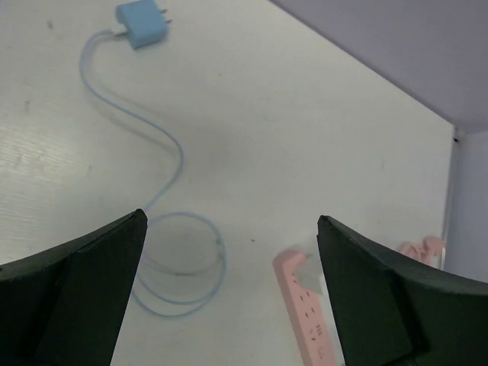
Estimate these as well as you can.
Suppose a sheet of paper hides the photo's right half. Would most of the plug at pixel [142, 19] be hidden?
no
To put a marker next to the plug on the side nearest the pink power strip, should it go on the left or right of the plug in the photo?
right
If the robot collected items in top-down order as shown in the photo, which of the plug or the pink power strip would be collected earlier?
the plug
